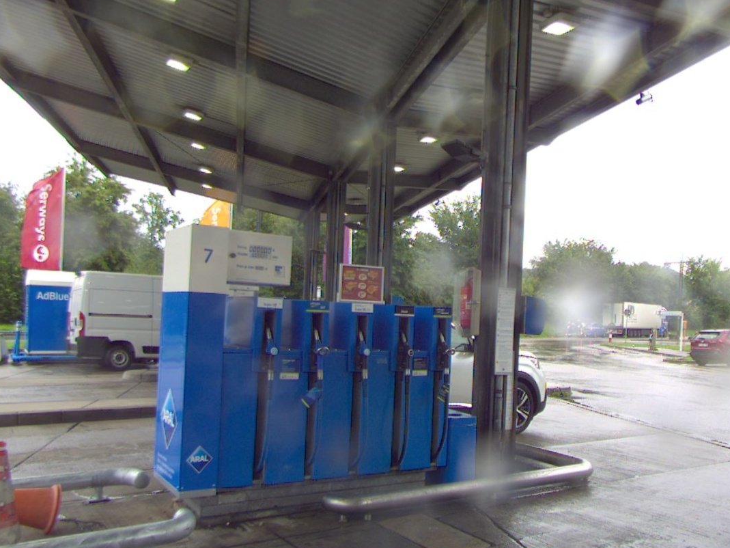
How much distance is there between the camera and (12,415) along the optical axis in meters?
8.61

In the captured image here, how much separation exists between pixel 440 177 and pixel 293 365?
51.0 feet

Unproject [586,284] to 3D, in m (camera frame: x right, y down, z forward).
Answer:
(25.04, 1.13, 75.24)

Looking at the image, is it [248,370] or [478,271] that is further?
[478,271]

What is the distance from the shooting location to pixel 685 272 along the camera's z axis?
252ft

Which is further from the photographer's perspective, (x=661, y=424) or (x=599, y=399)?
(x=599, y=399)

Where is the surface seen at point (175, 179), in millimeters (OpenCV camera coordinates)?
(-6953, -3313, 25078)

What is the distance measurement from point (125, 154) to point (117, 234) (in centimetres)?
2362

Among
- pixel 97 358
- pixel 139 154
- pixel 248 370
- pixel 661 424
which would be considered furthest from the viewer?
pixel 139 154

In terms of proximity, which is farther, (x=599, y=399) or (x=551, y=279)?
(x=551, y=279)

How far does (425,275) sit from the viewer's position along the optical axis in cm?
5933

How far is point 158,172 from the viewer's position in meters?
21.8

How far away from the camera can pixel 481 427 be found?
6.30 meters

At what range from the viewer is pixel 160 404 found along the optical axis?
4.74 m

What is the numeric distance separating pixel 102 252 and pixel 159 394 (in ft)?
139

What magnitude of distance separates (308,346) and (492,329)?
6.88 feet

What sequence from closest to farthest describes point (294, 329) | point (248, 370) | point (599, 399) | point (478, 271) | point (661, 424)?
point (248, 370) < point (294, 329) < point (478, 271) < point (661, 424) < point (599, 399)

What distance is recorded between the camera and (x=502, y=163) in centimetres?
644

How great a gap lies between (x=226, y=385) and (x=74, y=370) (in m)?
12.4

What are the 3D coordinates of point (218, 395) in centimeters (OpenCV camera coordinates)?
(-103, 82, 470)

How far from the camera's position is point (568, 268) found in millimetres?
74576

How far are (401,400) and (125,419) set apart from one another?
4.85 meters

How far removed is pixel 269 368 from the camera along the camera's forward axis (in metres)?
4.90
